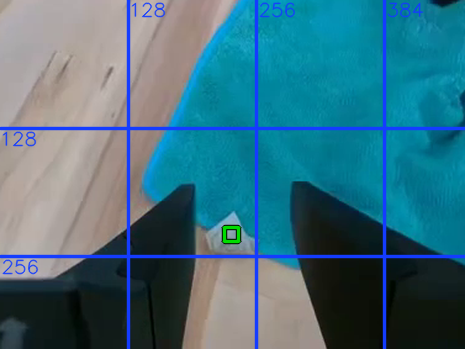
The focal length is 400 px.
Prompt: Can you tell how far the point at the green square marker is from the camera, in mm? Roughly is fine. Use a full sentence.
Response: The point at the green square marker is at a depth of 207 mm.

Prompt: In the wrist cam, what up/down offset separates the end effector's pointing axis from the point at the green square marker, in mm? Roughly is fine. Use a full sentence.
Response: Looking through the wrist camera, the vertical separation between the gripper's forward line and the point at the green square marker is 66 mm down.

